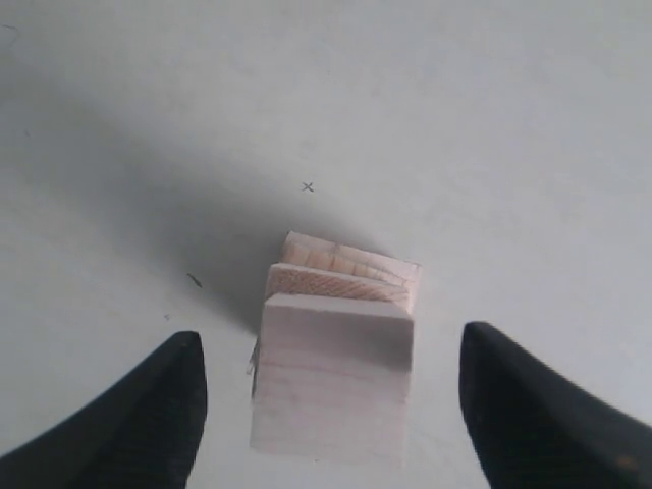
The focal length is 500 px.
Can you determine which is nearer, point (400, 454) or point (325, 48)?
point (400, 454)

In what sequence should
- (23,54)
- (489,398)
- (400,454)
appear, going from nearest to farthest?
(489,398) → (400,454) → (23,54)

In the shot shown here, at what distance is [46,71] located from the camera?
14.90 inches

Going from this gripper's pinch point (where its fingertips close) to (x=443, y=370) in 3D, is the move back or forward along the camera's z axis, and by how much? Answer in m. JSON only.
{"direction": "back", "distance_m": 0.027}

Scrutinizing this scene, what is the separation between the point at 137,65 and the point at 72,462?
1.177 feet

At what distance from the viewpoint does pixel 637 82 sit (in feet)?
1.196

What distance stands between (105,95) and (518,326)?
343mm

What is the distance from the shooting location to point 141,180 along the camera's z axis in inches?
14.58

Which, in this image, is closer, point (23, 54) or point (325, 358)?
point (325, 358)

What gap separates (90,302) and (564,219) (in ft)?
1.132

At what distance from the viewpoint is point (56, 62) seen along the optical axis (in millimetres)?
379

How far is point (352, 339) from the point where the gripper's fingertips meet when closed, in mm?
13

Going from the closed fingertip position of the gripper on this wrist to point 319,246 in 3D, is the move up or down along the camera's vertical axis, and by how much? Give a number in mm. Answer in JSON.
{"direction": "up", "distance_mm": 21}

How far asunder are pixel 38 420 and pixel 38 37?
0.281 meters

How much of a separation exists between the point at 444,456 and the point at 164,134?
1.080ft

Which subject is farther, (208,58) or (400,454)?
(208,58)

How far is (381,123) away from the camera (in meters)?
0.368

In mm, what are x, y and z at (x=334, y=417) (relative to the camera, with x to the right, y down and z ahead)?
(3, 50, 130)

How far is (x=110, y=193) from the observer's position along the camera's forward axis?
37.0 centimetres

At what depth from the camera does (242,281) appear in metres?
0.363

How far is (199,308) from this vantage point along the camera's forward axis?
0.363m

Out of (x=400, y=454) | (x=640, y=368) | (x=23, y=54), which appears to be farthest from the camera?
(x=23, y=54)

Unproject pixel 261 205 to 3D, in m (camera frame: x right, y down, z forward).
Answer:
(-0.046, -0.014, 0.366)

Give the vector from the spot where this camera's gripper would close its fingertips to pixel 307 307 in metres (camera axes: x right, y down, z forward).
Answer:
(-0.006, -0.012, 0.014)

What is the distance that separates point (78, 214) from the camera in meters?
0.370

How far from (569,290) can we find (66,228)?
36.3 centimetres

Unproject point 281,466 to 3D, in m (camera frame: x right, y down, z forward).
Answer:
(-0.030, 0.169, 0.353)
